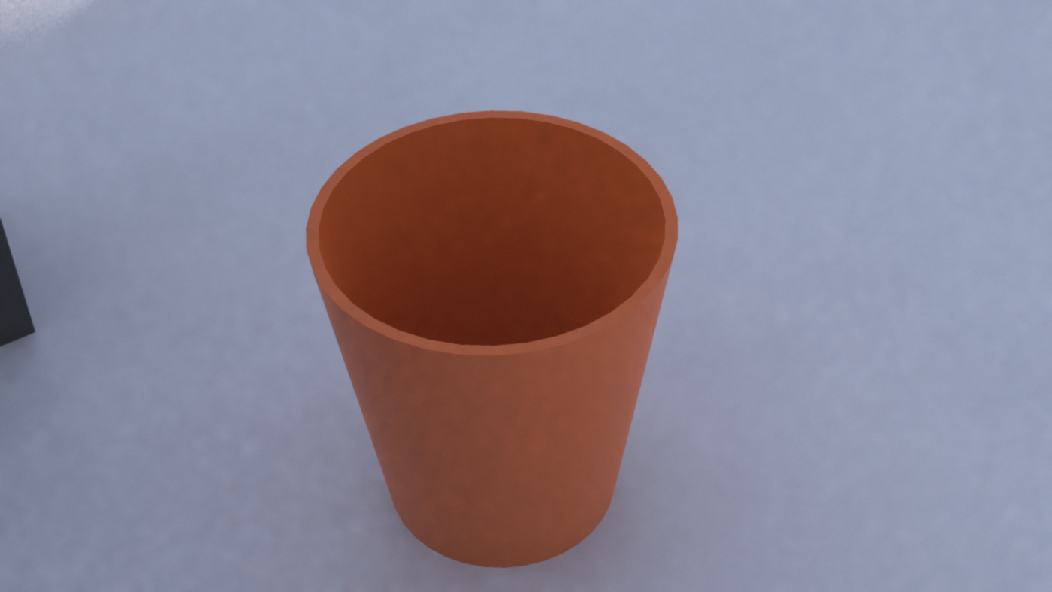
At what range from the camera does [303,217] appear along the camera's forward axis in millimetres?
544

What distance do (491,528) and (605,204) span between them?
0.087 m

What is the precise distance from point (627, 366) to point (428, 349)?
0.173 feet

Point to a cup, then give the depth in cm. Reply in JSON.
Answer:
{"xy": [495, 274], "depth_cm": 45.7}

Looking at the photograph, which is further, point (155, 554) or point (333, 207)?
point (155, 554)

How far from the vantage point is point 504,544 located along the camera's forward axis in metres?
0.431

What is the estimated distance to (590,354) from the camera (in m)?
0.378

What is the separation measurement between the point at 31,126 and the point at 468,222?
21.0 centimetres

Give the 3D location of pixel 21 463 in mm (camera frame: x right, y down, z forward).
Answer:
(-141, 47, 470)

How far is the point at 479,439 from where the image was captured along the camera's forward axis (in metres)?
0.394

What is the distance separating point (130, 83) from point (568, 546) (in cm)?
26.1

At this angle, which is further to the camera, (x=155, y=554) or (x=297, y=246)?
(x=297, y=246)

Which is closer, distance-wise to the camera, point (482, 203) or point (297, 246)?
point (482, 203)

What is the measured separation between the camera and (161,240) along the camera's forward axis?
0.537 m

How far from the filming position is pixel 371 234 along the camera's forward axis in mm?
429

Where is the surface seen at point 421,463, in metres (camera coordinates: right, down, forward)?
(-0.025, 0.041, 0.410)

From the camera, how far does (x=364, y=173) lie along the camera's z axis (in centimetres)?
42.0

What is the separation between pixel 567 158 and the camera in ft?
1.413
